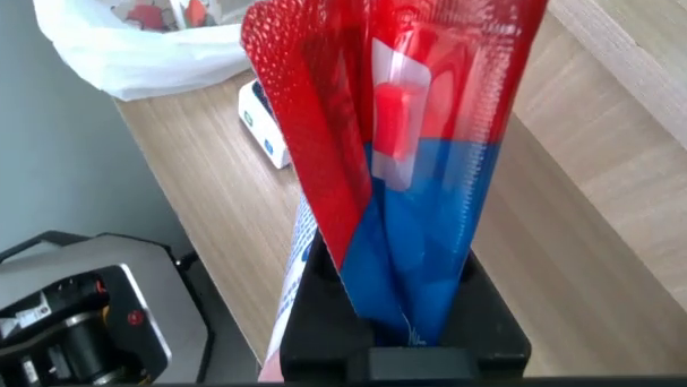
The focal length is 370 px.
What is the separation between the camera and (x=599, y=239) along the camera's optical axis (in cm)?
49.2

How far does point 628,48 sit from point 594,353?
0.35 metres

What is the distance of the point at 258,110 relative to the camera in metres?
0.41

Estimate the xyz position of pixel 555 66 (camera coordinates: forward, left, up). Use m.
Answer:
(0.443, -0.256, 0.154)

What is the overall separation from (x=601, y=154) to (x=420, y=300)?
482 mm

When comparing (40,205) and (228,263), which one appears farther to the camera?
(40,205)

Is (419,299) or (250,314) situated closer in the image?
(419,299)

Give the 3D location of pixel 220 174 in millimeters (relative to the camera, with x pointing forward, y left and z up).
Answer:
(428, 143, 22)

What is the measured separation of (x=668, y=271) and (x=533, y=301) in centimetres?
16.3

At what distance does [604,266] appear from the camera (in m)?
0.48

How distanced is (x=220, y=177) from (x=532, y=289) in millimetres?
397

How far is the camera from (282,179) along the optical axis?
44.0cm

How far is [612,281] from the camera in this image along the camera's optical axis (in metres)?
0.47

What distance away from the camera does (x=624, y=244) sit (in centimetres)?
49.0

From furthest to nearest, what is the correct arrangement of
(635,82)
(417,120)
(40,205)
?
(40,205) > (635,82) > (417,120)

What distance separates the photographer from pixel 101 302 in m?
0.87

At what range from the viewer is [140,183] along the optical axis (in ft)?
3.65

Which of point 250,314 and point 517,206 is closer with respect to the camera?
point 250,314

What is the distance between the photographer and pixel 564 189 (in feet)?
1.67

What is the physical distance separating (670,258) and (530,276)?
0.16 m

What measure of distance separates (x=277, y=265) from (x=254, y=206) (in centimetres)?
7.3

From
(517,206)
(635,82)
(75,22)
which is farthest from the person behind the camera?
(517,206)

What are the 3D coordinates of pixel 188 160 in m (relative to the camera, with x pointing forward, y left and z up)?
(0.426, 0.179, 0.038)
